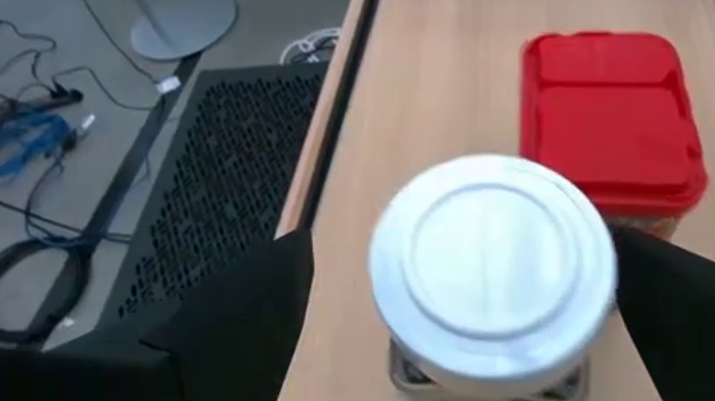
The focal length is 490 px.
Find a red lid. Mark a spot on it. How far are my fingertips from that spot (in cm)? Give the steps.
Where the fingertips would meet: pixel (468, 252), depth: about 11.0 cm
Red lid: pixel (609, 131), depth: about 13.4 cm
Forward = object depth - fingertip depth = 13.4 - 11.0 = 2.4 cm
Right of the fingertips: about 4.1 cm
Down from the fingertips: about -2.9 cm
Straight-line distance = sqrt(forward^2 + right^2 + down^2) = sqrt(2.4^2 + 4.1^2 + (-2.9)^2) = 5.6 cm
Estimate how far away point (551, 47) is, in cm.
15.6
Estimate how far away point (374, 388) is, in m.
0.179
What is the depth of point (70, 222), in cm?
137.2
